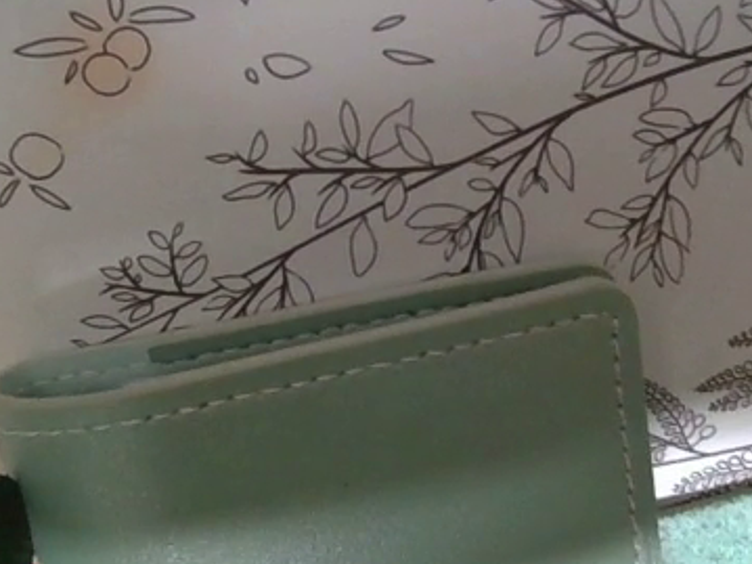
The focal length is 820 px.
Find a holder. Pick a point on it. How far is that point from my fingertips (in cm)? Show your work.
Where the fingertips would meet: pixel (422, 509), depth: about 9.4 cm
Holder: pixel (359, 504), depth: about 9.7 cm
Ahead = object depth - fingertip depth = 9.7 - 9.4 = 0.3 cm
Right of the fingertips: about -0.8 cm
Down from the fingertips: about 0.1 cm
Distance = sqrt(ahead^2 + right^2 + down^2) = sqrt(0.3^2 + (-0.8)^2 + 0.1^2) = 0.9 cm
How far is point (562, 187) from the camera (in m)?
0.102
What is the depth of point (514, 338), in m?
0.098
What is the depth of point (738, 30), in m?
0.099
